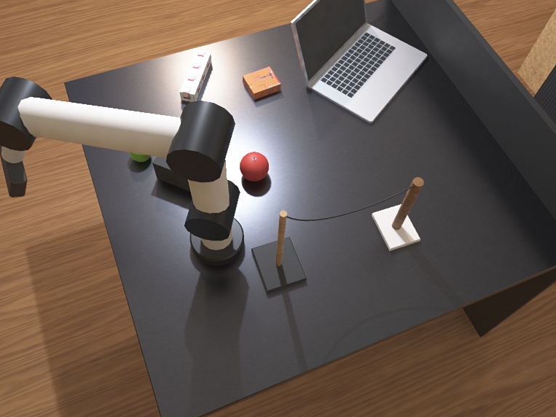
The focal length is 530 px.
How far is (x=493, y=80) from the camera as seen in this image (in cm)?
145.5

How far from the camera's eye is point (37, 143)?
2339mm

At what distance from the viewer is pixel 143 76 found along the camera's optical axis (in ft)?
5.25

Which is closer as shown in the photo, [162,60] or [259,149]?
[259,149]

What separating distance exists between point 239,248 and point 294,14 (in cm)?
188.7

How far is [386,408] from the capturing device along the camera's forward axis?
1849mm

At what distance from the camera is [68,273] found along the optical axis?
80.73 inches

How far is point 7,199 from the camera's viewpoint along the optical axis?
2.20 meters

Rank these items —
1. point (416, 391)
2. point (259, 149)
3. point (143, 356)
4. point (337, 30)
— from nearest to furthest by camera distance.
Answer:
point (143, 356), point (259, 149), point (337, 30), point (416, 391)

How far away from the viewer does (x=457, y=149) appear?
1.51 m

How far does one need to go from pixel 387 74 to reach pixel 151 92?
71.6cm

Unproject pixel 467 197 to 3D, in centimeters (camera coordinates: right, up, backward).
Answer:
(51.2, 2.9, -143.0)

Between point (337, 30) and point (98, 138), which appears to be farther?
point (337, 30)

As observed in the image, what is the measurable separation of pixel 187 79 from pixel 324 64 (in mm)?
419

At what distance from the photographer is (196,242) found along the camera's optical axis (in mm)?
1298

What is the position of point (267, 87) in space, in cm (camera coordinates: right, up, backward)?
(-3.2, 35.5, -155.8)

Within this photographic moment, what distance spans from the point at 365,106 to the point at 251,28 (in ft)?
4.59

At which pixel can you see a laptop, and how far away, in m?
(351,54), 1.659 m

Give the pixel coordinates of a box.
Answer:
(261,82)
